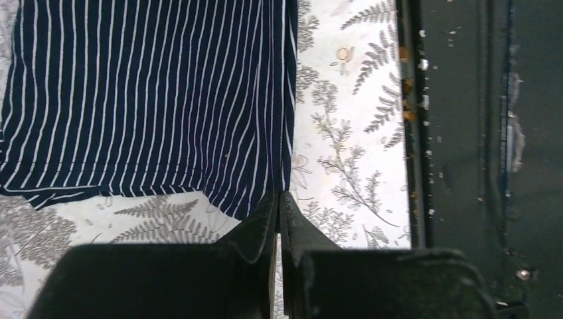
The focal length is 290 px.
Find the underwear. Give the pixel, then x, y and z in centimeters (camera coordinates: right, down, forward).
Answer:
(146, 100), at (-9.1, -4.2, 19.0)

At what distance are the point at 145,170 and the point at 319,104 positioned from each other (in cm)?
13.1

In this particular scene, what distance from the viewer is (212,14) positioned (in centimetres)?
18.0

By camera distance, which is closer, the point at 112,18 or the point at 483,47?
the point at 112,18

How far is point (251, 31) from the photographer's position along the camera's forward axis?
0.585ft

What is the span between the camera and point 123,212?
0.683 feet

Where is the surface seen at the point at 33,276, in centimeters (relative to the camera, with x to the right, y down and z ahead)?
(-19.1, 8.7, 21.6)

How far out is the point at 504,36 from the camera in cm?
19.4

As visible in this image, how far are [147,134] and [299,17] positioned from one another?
12.7 cm

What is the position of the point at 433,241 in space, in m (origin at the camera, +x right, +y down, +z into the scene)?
(0.125, 0.065, 0.235)

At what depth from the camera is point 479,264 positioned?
0.796ft

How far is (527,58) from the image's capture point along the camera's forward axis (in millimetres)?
198

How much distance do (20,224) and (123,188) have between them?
81mm

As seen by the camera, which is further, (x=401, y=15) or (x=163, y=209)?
(x=163, y=209)

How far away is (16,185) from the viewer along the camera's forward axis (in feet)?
0.63

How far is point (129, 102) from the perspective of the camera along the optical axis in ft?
0.62

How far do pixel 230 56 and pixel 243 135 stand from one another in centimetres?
5.2
